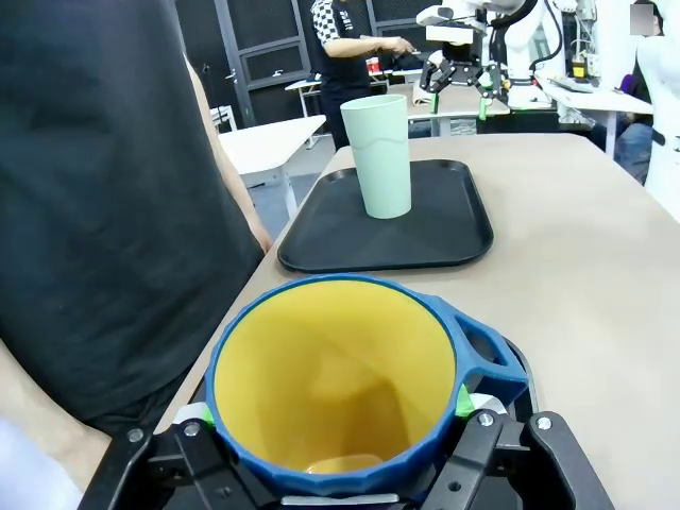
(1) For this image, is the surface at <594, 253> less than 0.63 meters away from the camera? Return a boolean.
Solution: true
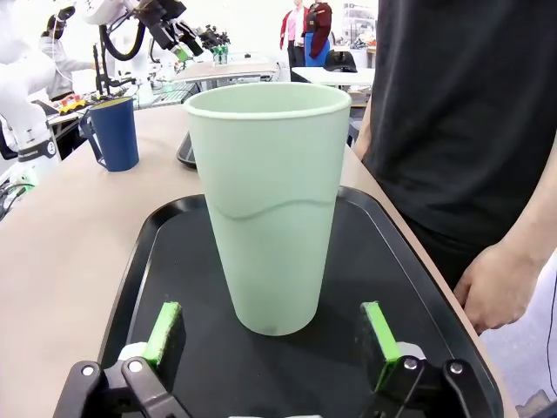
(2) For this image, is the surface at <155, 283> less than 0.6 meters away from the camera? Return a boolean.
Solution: true
